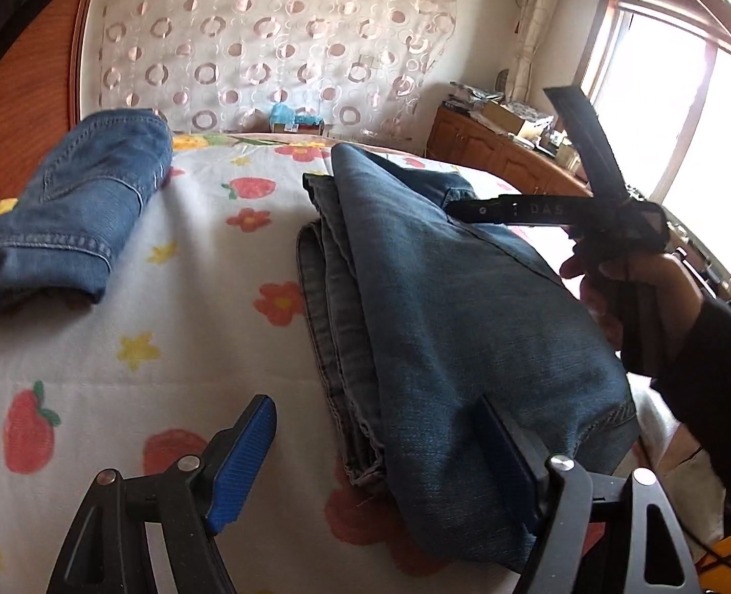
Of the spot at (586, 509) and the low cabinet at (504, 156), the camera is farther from the low cabinet at (504, 156).
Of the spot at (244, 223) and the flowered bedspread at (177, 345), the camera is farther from the spot at (244, 223).
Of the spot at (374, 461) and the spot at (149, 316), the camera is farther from the spot at (149, 316).
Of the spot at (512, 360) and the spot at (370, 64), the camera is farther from the spot at (370, 64).
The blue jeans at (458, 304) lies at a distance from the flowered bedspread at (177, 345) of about 14.0 centimetres.
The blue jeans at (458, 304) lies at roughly 14.0 centimetres from the camera.
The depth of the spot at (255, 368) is 14.4 centimetres.
